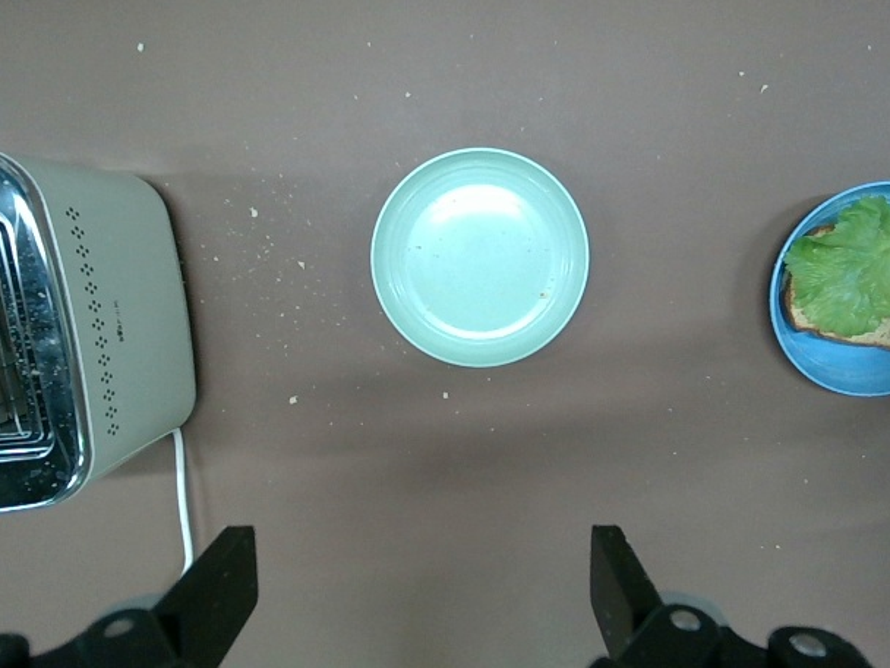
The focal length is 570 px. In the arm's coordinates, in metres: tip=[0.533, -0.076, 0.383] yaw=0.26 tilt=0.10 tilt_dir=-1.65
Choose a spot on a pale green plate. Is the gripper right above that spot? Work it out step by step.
Pale green plate: pixel (480, 251)
Where the gripper would land: (463, 317)
Gap right in the image ≈ 0.017 m
Gap up in the image ≈ 0.061 m
Image right, in the arm's axes = (cos(yaw), sin(yaw)) = (cos(0.26), sin(0.26)) = (0.966, 0.257)
Image up, in the arm's axes = (-sin(yaw), cos(yaw)) = (-0.257, 0.966)
Move = gap right × image right + gap up × image up = 0.017 × (0.966, 0.257) + 0.061 × (-0.257, 0.966) = (0.001, 0.063) m
Target = tip + move = (0.533, -0.076) + (0.001, 0.063) = (0.534, -0.013) m
Distance to move = √(0.001² + 0.063²) = 0.063 m
Lined up (within 0.02 m)? 0.063 ≥ 0.02, so no
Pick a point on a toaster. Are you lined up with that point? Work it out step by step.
Toaster: pixel (91, 349)
Where the gripper would land: (463, 317)
Gap right in the image ≈ -0.254 m
Gap up in the image ≈ 0.007 m, ignoring height (the point only appears below the landing spot because of the viewpoint)
Image right, in the arm's axes = (cos(yaw), sin(yaw)) = (cos(0.26), sin(0.26)) = (0.966, 0.257)
Image up, in the arm's axes = (-sin(yaw), cos(yaw)) = (-0.257, 0.966)
Move = gap right × image right + gap up × image up = -0.254 × (0.966, 0.257) + 0.007 × (-0.257, 0.966) = (-0.247, -0.059) m
Target = tip + move = (0.533, -0.076) + (-0.247, -0.059) = (0.286, -0.135) m
Distance to move = √((-0.247)² + (-0.059)²) = 0.254 m
Lined up (within 0.02 m)? 0.254 ≥ 0.02, so no
